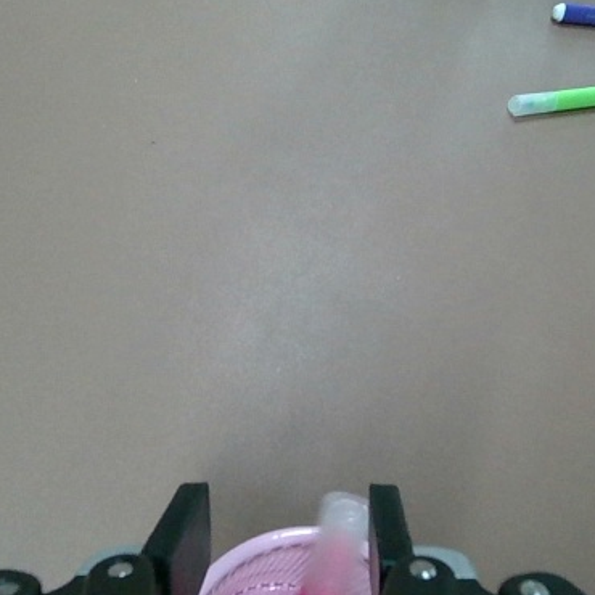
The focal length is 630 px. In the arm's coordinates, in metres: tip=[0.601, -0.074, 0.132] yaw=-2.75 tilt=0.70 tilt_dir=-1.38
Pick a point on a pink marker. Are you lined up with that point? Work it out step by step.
Pink marker: at (341, 541)
Going straight down, the gripper lands at: (271, 578)
Error right in the picture: about 0.021 m
Error up in the picture: about 0.008 m
Picture right, in the arm's axes = (cos(yaw), sin(yaw)) = (cos(-2.75), sin(-2.75)) = (-0.924, -0.382)
Picture up, in the arm's axes = (-sin(yaw), cos(yaw)) = (0.382, -0.924)
Move = error right * picture right + error up * picture up = 0.021 * (-0.924, -0.382) + 0.008 * (0.382, -0.924) = (-0.016, -0.015) m
Goal = tip + move = (0.601, -0.074) + (-0.016, -0.015) = (0.585, -0.089) m
Length of the move = sqrt((-0.016)^2 + (-0.015)^2) = 0.022 m
Lined up (within 0.02 m)? 0.022 >= 0.02, so no
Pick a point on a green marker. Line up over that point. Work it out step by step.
Green marker: at (526, 105)
Going straight down, the gripper lands at: (271, 578)
Error right in the picture: about 0.191 m
Error up in the picture: about 0.352 m
Picture right, in the arm's axes = (cos(yaw), sin(yaw)) = (cos(-2.75), sin(-2.75)) = (-0.924, -0.382)
Picture up, in the arm's axes = (-sin(yaw), cos(yaw)) = (0.382, -0.924)
Move = error right * picture right + error up * picture up = 0.191 * (-0.924, -0.382) + 0.352 * (0.382, -0.924) = (-0.042, -0.398) m
Goal = tip + move = (0.601, -0.074) + (-0.042, -0.398) = (0.559, -0.472) m
Length of the move = sqrt((-0.042)^2 + (-0.398)^2) = 0.400 m
Already lined up (within 0.02 m)? 0.400 >= 0.02, so no
